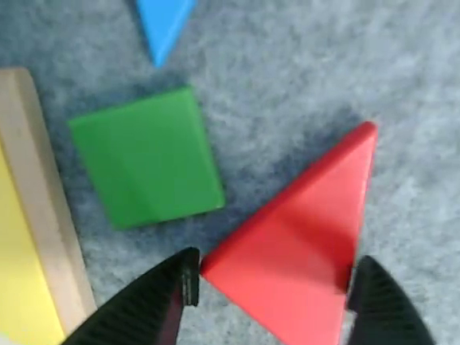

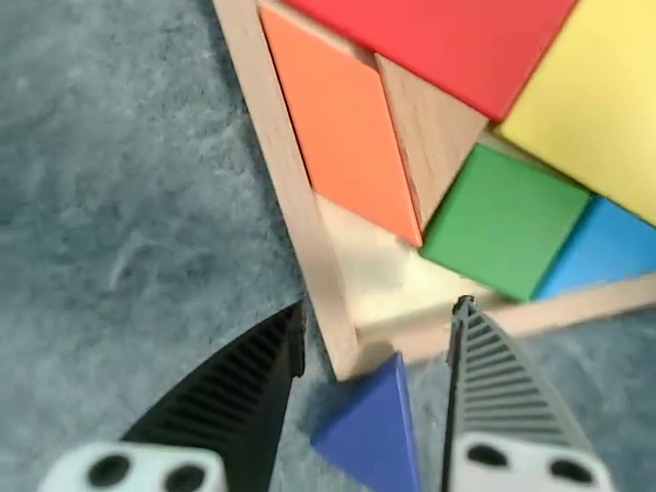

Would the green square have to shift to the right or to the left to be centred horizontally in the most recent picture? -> left
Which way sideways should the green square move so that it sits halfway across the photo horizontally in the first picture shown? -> right
